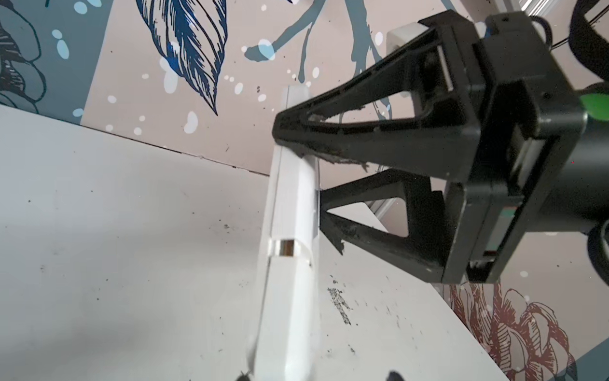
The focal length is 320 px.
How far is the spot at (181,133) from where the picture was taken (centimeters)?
Its depth is about 43.5 centimeters.

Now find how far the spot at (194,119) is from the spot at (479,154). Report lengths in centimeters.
approx 38.7 centimeters

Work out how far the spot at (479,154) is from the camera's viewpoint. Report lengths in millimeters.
I'd say 118 millimeters.

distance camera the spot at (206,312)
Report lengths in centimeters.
The depth is 25.1 centimeters.

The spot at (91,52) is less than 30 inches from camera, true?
Yep

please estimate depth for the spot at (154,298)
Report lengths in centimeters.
Depth: 23.4 centimeters.

